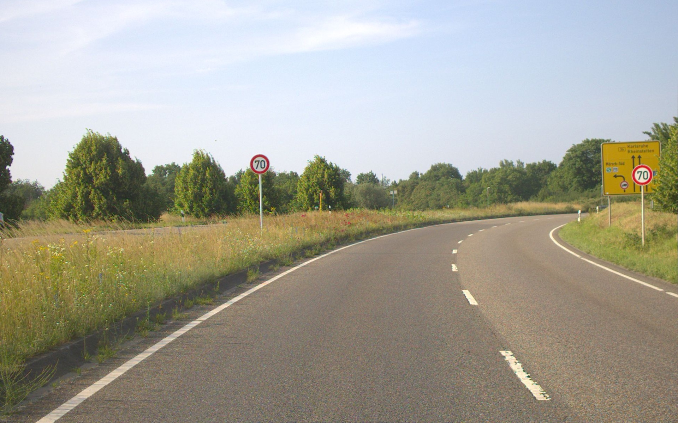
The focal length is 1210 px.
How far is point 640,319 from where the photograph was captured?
16.5m

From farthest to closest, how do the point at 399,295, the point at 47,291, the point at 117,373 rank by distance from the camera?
1. the point at 399,295
2. the point at 47,291
3. the point at 117,373

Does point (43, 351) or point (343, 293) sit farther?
point (343, 293)

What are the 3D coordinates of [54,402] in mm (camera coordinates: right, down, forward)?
(-2169, 1488, 9291)

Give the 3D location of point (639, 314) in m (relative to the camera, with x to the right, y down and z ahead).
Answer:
(4.29, 1.52, 17.13)

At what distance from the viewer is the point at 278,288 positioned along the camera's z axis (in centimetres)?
2160

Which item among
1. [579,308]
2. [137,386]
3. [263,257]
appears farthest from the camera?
[263,257]

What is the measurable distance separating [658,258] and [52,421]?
2226 centimetres

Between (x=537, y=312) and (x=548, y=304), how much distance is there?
1.55 metres

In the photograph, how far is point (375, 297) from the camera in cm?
1957

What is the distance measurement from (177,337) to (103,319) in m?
0.95

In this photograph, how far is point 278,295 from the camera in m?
19.8

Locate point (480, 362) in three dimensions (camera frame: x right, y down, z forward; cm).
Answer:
(141, 151, 1182)

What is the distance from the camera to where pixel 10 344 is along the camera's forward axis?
34.4 ft

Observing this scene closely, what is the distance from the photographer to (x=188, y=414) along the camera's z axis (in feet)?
28.9

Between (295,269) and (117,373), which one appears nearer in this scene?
(117,373)

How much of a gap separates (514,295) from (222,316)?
20.1 feet

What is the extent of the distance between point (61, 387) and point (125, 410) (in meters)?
1.00

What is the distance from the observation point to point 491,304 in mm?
18632

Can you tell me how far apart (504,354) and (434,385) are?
2362 mm

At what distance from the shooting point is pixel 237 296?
1967 cm

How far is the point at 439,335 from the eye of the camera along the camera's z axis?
1435 centimetres

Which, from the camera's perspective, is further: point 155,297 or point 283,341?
point 155,297
